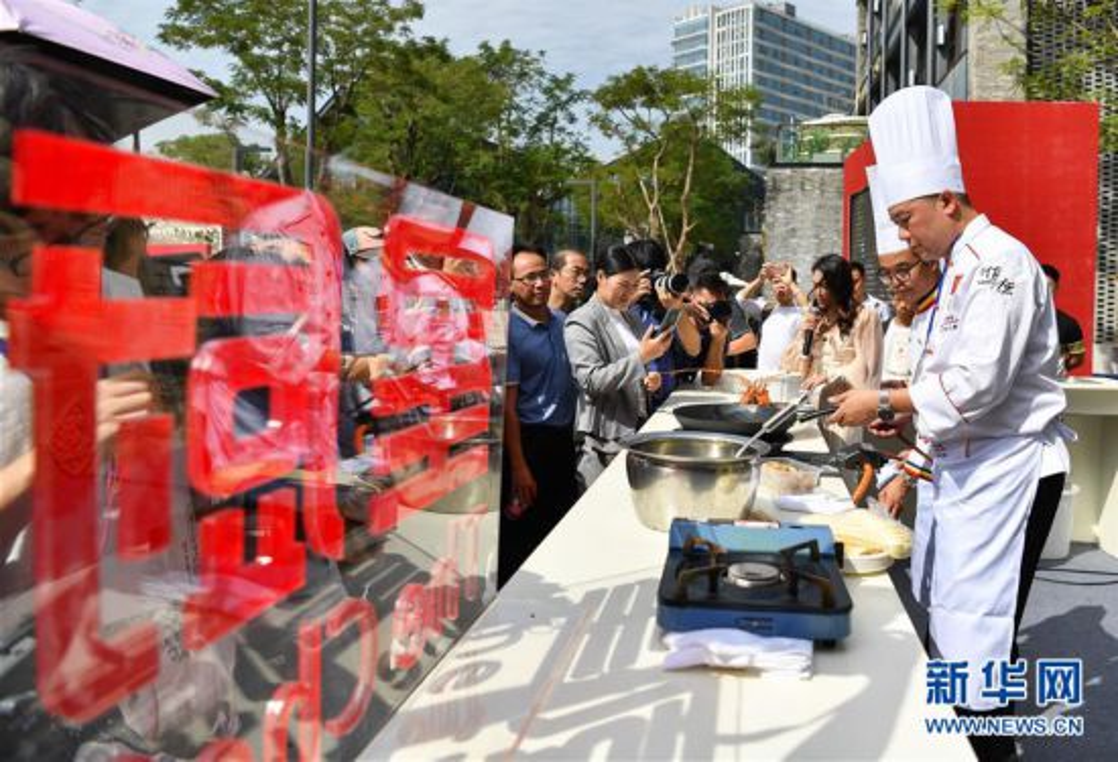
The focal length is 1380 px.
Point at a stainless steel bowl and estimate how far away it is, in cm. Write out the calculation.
Position in the image: (692, 476)
Endpoints: (629, 478), (759, 474)
Size in pixels = √((759 - 629)² + (478 - 474)²) = 130 px
Real size ≈ 29.1 cm
Depth = focal length · real size / size in pixels = 1380 · 29.1 / 130 = 308.9 cm
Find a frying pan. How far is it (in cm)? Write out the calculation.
Position in the image: (730, 419)
Endpoints: (673, 413), (793, 421)
Size in pixels = √((793 - 673)² + (421 - 413)²) = 120 px
Real size ≈ 35.1 cm
Depth = focal length · real size / size in pixels = 1380 · 35.1 / 120 = 403.6 cm
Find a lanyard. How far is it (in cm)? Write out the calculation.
Position in the image: (932, 322)
Endpoints: (909, 385), (950, 255)
Size in pixels = √((950 - 909)² + (385 - 255)²) = 136 px
Real size ≈ 35.2 cm
Depth = focal length · real size / size in pixels = 1380 · 35.2 / 136 = 357.2 cm
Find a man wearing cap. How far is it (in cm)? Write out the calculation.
Position in the image: (915, 334)
Endpoints: (875, 167), (923, 602)
Size in pixels = √((923 - 875)² + (602 - 167)²) = 438 px
Real size ≈ 134.3 cm
Depth = focal length · real size / size in pixels = 1380 · 134.3 / 438 = 423.1 cm
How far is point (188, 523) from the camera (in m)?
2.01
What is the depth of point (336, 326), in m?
2.15
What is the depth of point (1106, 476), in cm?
586.6
